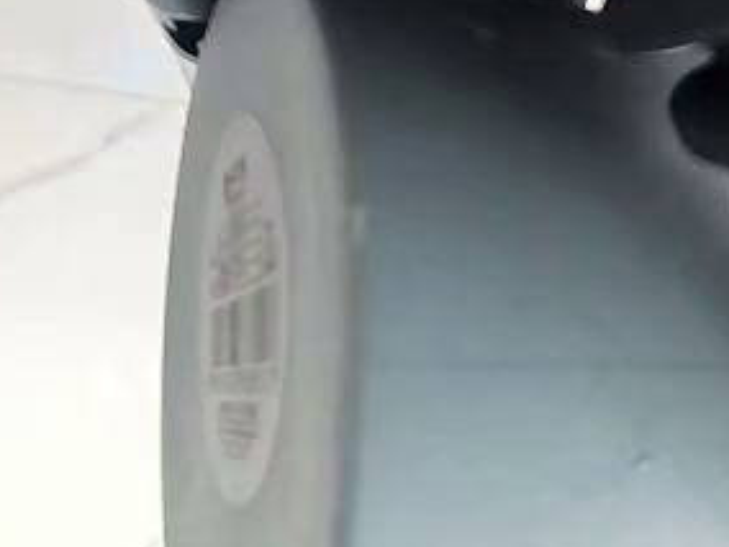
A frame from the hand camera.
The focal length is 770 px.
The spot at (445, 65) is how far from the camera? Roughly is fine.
3 in
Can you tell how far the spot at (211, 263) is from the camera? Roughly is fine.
4 in
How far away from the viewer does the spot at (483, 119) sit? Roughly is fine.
3 in
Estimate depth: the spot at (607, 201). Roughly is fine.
3 in
